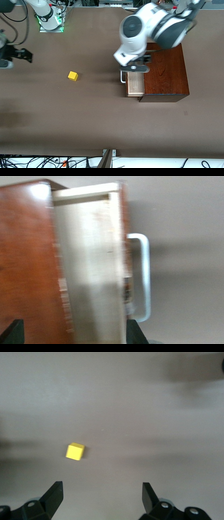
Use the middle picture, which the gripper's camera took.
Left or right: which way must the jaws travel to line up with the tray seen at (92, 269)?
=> Right
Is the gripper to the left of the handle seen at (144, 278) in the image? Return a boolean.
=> True
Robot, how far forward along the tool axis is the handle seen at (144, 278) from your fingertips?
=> 0.290 m
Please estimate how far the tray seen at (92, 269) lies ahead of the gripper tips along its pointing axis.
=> 0.177 m
